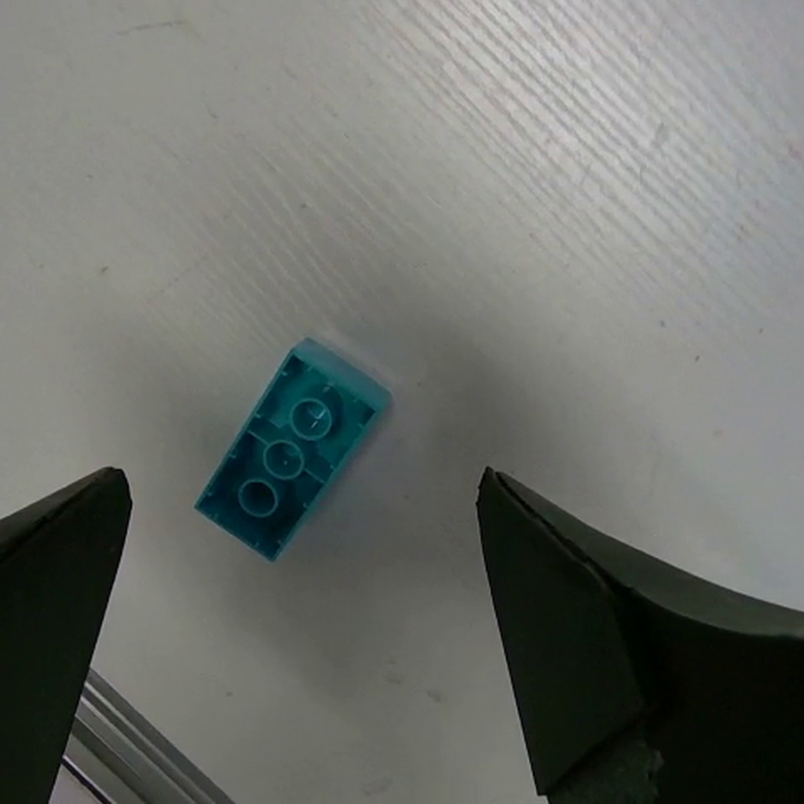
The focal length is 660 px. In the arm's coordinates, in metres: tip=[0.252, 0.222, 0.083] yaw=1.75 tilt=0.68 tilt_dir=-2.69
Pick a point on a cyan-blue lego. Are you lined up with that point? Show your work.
Cyan-blue lego: pixel (320, 402)
Going straight down, the gripper lands at: (343, 431)
Gap right in the picture ≈ -0.007 m
Gap up in the picture ≈ 0.008 m
Picture right, in the arm's axes = (cos(yaw), sin(yaw)) = (cos(1.75), sin(1.75)) = (-0.178, 0.984)
Picture up, in the arm's axes = (-sin(yaw), cos(yaw)) = (-0.984, -0.178)
Move = gap right · picture right + gap up · picture up = -0.007 · (-0.178, 0.984) + 0.008 · (-0.984, -0.178) = (-0.007, -0.008) m
Goal = tip + move = (0.252, 0.222) + (-0.007, -0.008) = (0.245, 0.214) m
Length of the move = √((-0.007)² + (-0.008)²) = 0.011 m
Lined up (within 0.02 m)? 0.011 < 0.02, so yes
